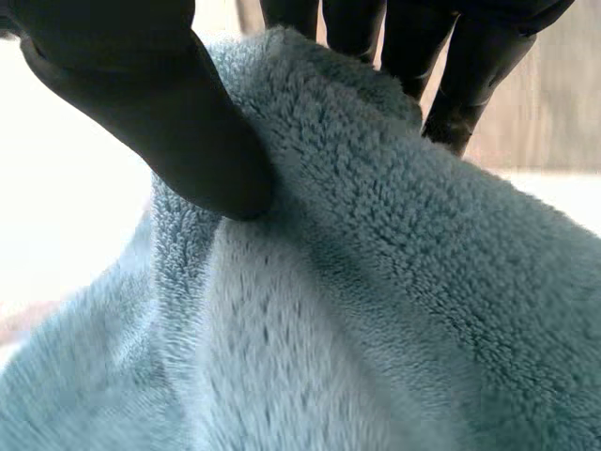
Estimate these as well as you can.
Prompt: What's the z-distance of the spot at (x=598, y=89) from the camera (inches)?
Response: ~18.0 inches.

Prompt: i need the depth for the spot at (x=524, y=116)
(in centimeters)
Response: ~52.0 centimeters.

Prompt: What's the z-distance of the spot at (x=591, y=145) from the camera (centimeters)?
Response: ~48.2 centimeters.

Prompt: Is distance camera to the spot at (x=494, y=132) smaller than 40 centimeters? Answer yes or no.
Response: No.

